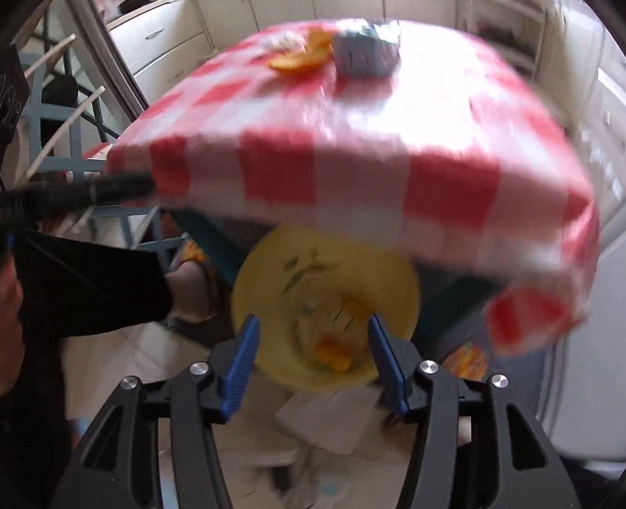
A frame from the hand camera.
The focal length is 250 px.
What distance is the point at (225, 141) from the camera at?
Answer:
6.1 inches
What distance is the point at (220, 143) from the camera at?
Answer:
6.1 inches
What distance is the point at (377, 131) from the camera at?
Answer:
5.4 inches
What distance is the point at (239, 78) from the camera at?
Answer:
9.0 inches
